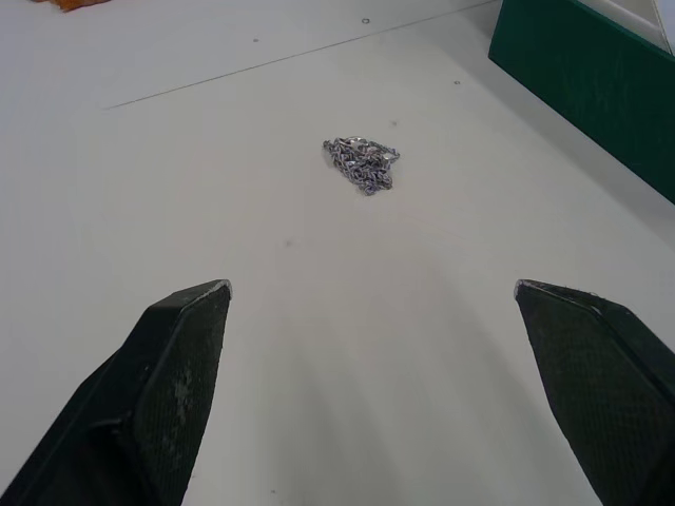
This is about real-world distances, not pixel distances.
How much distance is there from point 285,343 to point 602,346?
0.427 ft

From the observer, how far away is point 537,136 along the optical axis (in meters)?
0.247

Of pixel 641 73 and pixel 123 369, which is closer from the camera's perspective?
pixel 123 369

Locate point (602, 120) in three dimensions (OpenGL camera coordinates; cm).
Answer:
(15.0, 7.4, -23.4)

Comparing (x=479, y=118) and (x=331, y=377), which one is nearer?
(x=331, y=377)

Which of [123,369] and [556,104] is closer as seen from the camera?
[123,369]

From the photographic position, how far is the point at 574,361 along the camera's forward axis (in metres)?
0.079

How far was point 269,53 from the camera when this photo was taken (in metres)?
0.305

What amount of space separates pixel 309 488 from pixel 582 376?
4.31 inches

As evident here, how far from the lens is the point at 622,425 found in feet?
0.216

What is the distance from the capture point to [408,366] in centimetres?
17.2

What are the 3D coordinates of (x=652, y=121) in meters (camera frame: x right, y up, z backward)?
(0.161, 0.066, -0.211)

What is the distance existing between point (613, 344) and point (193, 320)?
7.3cm

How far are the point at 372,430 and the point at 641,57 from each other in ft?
0.721

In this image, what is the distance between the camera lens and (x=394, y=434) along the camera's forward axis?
0.517 ft

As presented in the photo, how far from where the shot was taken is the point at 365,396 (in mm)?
166

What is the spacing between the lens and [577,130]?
0.249 m

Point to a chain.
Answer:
[361, 164]
